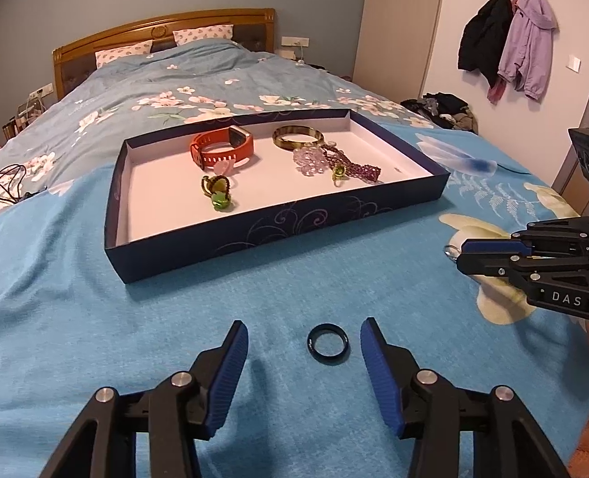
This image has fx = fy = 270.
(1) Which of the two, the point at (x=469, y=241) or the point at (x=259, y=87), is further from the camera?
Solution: the point at (x=259, y=87)
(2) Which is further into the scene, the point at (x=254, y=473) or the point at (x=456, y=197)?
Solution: the point at (x=456, y=197)
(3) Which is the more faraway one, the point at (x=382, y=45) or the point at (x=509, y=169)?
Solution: the point at (x=382, y=45)
